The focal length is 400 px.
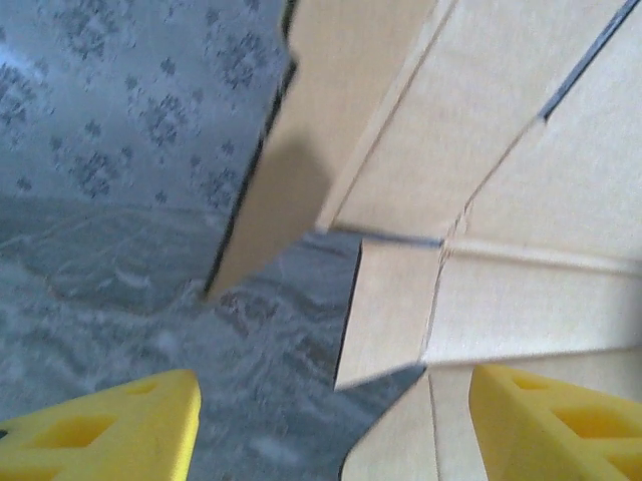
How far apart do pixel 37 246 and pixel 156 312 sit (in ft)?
0.39

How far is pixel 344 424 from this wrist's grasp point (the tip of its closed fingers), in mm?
209

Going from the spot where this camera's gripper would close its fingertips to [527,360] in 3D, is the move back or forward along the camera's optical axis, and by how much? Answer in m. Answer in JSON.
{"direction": "forward", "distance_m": 0.093}

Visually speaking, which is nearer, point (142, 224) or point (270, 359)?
point (270, 359)

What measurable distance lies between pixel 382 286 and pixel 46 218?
0.35m

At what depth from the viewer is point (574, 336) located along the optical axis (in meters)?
0.20

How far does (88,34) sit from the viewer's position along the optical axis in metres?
0.30

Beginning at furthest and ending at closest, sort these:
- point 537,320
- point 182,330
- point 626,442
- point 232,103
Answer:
point 232,103 → point 182,330 → point 537,320 → point 626,442

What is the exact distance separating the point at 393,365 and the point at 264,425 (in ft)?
0.53

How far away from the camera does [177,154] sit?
374 millimetres

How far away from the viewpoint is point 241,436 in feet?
0.82

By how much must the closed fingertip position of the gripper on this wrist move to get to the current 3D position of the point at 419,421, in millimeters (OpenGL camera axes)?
(35, -34, -57)

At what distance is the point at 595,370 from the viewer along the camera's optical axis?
0.691 feet

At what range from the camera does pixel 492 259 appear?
16.0 cm

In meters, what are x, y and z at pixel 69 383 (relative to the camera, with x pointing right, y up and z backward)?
(-0.162, -0.090, -0.246)

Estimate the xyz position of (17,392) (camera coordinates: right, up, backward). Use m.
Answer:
(-0.185, -0.091, -0.234)

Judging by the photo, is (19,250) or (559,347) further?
(19,250)

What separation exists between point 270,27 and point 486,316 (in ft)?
0.94

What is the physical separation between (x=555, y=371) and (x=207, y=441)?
20.4 centimetres

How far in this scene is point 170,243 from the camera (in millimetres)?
371

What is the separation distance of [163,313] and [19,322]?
3.63 inches

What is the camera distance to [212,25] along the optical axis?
0.31 meters

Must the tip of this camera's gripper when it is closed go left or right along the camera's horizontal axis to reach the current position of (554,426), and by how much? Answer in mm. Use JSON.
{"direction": "right", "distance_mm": 35}

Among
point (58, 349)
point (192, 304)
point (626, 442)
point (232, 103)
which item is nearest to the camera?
point (626, 442)

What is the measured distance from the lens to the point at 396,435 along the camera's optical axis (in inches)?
5.66

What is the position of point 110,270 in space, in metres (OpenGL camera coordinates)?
(-0.179, -0.024, -0.326)

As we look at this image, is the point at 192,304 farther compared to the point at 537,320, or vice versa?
the point at 192,304
